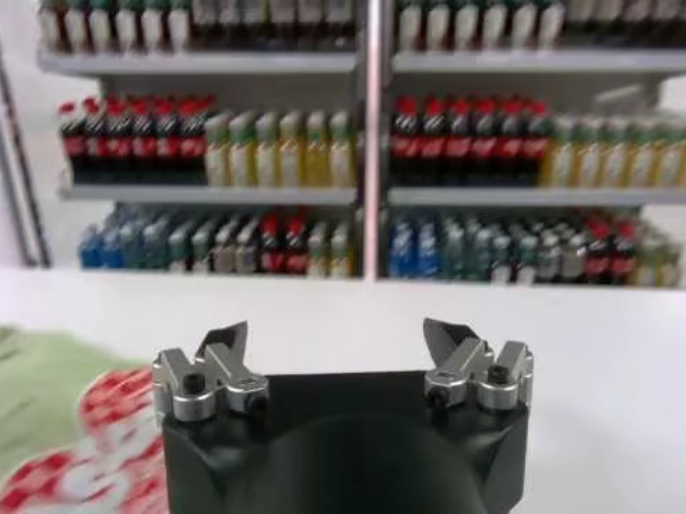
Question: Estimate depth: point 127,316.
1: 0.90 metres 2: 3.41 metres 3: 0.46 metres 4: 1.75 metres
Answer: 3

Question: Estimate depth: point 340,83.
1: 1.57 metres 2: 0.84 metres 3: 0.45 metres 4: 2.92 metres
Answer: 1

Question: Estimate depth: point 467,35.
1: 0.78 metres 2: 1.25 metres
Answer: 2

Question: Estimate depth: point 537,138.
1: 1.29 metres 2: 0.59 metres
Answer: 1

